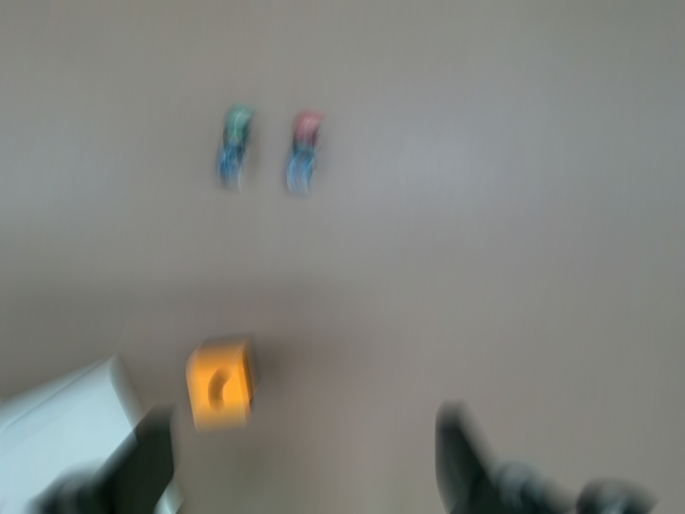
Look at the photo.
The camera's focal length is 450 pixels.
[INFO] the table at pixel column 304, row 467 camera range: 68.1 centimeters
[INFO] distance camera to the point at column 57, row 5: 61.5 centimeters
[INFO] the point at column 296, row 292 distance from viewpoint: 65.4 centimeters
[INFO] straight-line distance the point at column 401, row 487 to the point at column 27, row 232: 67.8 centimeters
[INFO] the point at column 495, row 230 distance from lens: 64.3 centimeters
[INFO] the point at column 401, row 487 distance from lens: 68.3 centimeters
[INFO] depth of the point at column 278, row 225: 64.4 centimeters
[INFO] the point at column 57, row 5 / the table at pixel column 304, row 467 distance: 75.6 centimeters
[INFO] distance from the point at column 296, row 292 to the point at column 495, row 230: 30.0 centimeters
